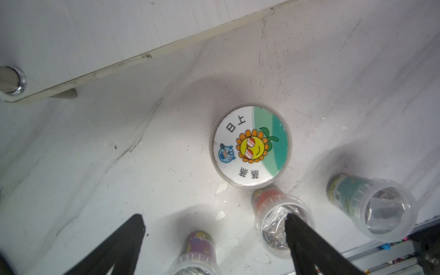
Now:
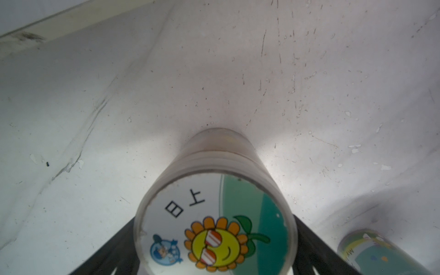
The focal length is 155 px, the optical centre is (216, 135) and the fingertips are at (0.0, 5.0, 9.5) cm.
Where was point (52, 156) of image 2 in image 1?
[120, 141]
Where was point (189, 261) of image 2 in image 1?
[239, 158]
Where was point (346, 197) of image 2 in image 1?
[324, 150]
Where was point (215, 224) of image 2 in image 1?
[251, 134]
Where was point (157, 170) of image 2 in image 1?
[196, 143]
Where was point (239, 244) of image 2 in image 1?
[263, 144]
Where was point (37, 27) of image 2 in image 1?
[155, 51]
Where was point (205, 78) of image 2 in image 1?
[227, 80]
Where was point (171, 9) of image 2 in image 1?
[206, 43]
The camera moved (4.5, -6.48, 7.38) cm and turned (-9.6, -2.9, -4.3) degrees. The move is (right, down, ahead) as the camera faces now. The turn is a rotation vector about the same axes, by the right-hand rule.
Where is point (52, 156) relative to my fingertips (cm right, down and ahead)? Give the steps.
Match in image 1: (120, 141)
Lens distortion: small
Without the rotation = (120, 141) rotated by (9.6, 2.9, 4.3) degrees = (130, 108)
Parallax in x = 130 − 52 = 78 px
Pixels from centre = 130 − 216 = -86 px
Depth = (focal length × move right − pixels from centre × move ahead) / parallax = (155 × 4.5 − (-86) × 7.38) / 78 = (697.5 − (-634.68)) / 78 = 1332.18 / 78 = 17.1 cm
Right of the camera = (x − centre x) × depth / focal length = (52 − 216) × 17.1 / 155 = -18.1 cm
Down from the camera = (y − centre y) × depth / focal length = (156 − 135) × 17.1 / 155 = 2.3 cm
From the fingertips = (right, down, depth) − fingertips = (-18.1, 2.3, 17.1) − (0.0, 5.0, 9.5) = (-18.1, -2.7, 7.6) cm
Would the fingertips close on that exact spot? no
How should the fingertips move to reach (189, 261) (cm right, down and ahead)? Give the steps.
Match in image 1: (239, 158)
Lens distortion: small
Without the rotation = (239, 158) rotated by (9.6, 2.9, 4.3) degrees = (246, 134)
Parallax in y = 134 − 261 = -127 px
Pixels from centre = 134 − 135 = -1 px
Depth = (focal length × move down − pixels from centre × move ahead) / parallax = (155 × (-6.48) − (-1) × 7.38) / (-127) = (-1004.4 − (-7.38)) / (-127) = -997.02 / (-127) = 7.9 cm
Right of the camera ≈ -1.4 cm
Down from the camera ≈ 6.1 cm
From the fingertips = (right, down, depth) − fingertips = (-1.4, 6.1, 7.9) − (0.0, 5.0, 9.5) = (-1.4, 1.1, -1.6) cm
Would the fingertips close on that exact spot? yes
